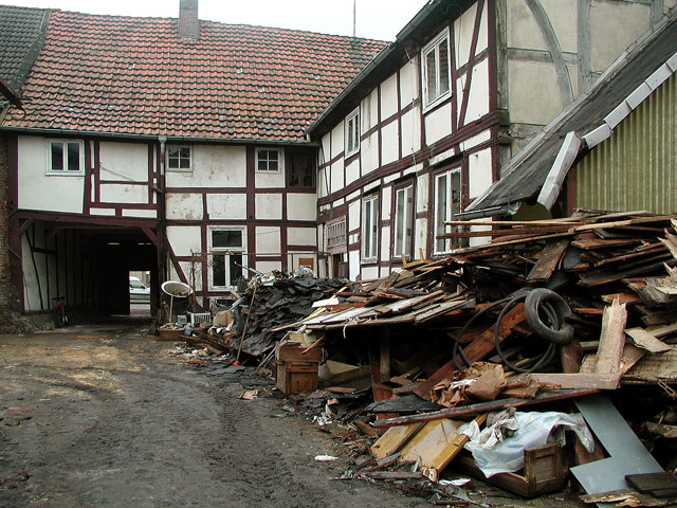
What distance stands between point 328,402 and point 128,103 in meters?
15.1

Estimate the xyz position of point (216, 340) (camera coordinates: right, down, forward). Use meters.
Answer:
(-2.86, 2.02, 14.41)

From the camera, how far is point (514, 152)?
31.0ft

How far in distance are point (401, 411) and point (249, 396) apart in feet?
12.3

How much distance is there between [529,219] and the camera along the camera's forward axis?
30.0 ft

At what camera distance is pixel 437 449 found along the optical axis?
5.53 meters

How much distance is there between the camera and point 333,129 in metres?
18.2

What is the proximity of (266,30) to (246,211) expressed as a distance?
8767mm

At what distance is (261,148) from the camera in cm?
2016

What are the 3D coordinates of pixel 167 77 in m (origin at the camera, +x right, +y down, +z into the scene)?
(-5.86, -6.04, 21.08)

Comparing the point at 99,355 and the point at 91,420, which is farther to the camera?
the point at 99,355

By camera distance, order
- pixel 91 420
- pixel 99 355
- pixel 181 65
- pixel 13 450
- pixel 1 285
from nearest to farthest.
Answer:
pixel 13 450
pixel 91 420
pixel 99 355
pixel 1 285
pixel 181 65

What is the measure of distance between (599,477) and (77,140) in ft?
59.5

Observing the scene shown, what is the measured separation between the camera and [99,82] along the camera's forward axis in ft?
66.6

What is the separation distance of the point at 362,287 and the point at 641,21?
6694 millimetres

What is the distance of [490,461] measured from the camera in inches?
204

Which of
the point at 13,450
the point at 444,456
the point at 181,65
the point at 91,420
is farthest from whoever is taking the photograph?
the point at 181,65

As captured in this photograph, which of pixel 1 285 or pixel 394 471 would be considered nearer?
pixel 394 471

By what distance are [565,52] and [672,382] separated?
642cm

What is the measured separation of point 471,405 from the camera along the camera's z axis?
5.65m

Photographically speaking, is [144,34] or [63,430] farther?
[144,34]

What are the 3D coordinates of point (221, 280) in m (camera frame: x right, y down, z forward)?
(-3.78, 0.87, 19.88)

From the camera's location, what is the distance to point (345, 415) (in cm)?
776
